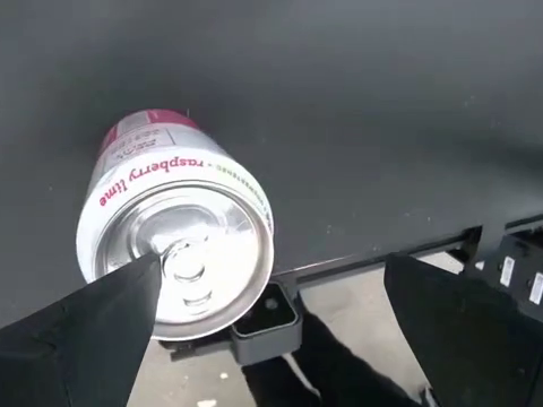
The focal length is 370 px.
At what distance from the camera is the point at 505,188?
0.329 m

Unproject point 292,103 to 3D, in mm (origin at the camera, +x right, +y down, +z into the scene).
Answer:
(13, -63, 234)

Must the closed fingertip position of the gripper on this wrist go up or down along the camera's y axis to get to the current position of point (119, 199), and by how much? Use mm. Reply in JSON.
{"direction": "up", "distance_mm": 21}

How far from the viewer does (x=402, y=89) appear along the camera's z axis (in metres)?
0.258

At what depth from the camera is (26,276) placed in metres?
0.217

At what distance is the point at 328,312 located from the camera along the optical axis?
0.311m

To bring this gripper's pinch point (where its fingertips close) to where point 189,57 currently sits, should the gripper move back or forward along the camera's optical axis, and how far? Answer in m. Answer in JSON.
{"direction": "forward", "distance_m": 0.093}

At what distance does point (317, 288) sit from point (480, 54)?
0.677 feet

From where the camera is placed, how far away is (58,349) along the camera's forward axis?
5.9cm

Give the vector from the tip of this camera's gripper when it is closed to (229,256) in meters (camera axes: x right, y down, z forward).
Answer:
(-0.013, -0.004, 0.002)

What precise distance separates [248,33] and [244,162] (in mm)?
76

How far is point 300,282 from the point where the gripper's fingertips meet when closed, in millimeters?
188

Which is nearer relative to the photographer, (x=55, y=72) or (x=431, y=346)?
(x=431, y=346)

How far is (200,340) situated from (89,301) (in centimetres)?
18.8

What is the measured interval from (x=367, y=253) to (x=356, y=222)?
3.3 cm

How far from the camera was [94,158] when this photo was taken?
0.673ft

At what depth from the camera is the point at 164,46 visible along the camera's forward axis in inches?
7.73

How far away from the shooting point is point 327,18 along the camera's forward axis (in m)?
0.222

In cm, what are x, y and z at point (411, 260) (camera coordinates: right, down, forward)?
(3.8, 1.6, 10.3)

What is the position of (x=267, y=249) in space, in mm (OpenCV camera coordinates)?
(-1, 15, 116)

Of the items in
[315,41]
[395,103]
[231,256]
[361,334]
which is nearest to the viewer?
[231,256]

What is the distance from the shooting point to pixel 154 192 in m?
0.099

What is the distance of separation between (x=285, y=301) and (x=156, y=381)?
0.122 meters

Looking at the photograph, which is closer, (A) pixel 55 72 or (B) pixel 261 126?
(A) pixel 55 72

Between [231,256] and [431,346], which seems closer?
[431,346]

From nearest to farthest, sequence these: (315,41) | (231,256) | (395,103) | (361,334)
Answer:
(231,256) < (315,41) < (395,103) < (361,334)
